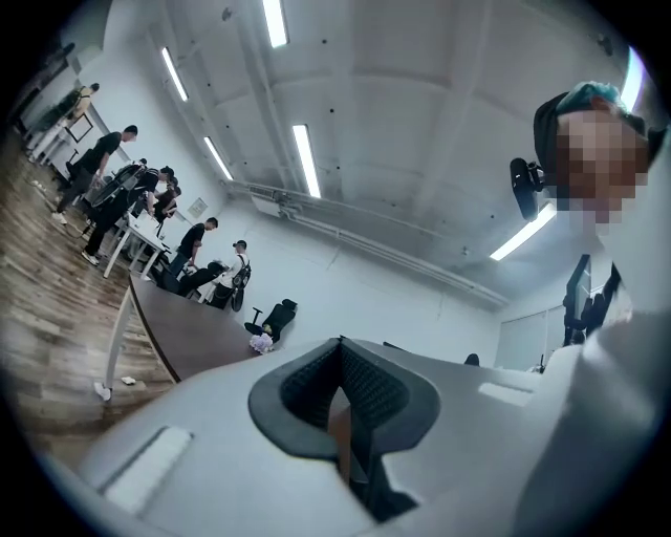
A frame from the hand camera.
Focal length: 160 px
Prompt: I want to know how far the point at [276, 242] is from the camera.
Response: around 3.81 m

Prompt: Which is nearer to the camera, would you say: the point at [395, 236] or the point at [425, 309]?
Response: the point at [425, 309]

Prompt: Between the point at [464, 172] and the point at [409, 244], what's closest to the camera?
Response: the point at [464, 172]

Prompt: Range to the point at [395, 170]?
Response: around 2.47 m

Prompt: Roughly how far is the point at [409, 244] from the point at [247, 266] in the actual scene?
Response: around 3.48 m

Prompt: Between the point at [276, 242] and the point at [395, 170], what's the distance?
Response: around 3.11 m

